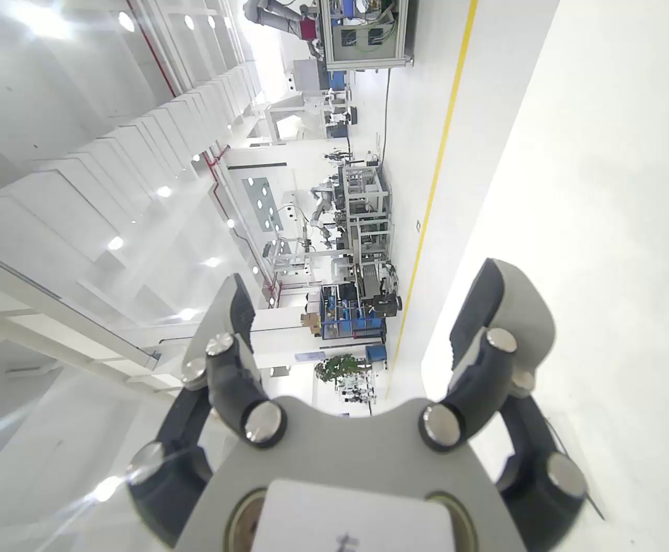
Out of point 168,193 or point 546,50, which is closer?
point 546,50

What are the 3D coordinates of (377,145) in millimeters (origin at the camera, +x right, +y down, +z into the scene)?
(392, -1974, 4051)

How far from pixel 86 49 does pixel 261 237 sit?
4.159 meters

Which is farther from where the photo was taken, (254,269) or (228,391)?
(254,269)

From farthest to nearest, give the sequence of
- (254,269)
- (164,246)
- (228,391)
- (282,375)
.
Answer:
1. (254,269)
2. (282,375)
3. (164,246)
4. (228,391)

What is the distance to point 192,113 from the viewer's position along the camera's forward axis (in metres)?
3.687

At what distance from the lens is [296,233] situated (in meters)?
6.608

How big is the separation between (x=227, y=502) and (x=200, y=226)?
531.7cm

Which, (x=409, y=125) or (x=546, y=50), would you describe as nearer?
(x=546, y=50)

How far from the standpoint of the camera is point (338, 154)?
5.534 meters

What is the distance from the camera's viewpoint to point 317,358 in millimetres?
5110

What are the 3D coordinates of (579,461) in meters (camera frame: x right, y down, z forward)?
(0.227, 0.205, 0.234)

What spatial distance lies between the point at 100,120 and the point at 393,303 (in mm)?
5168

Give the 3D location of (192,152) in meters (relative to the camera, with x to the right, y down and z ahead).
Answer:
(-2.557, -1.665, 3.662)

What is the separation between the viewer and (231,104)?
452.5 centimetres

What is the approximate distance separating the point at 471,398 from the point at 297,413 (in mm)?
47

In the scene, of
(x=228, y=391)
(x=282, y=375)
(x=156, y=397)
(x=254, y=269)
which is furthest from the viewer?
(x=254, y=269)

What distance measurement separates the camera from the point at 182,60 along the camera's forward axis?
13.632 feet

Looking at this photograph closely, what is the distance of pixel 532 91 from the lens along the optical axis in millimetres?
237

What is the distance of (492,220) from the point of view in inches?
12.91

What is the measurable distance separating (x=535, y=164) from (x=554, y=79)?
0.238 ft

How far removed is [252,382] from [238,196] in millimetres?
6464

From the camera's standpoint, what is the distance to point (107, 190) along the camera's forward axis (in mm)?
2572
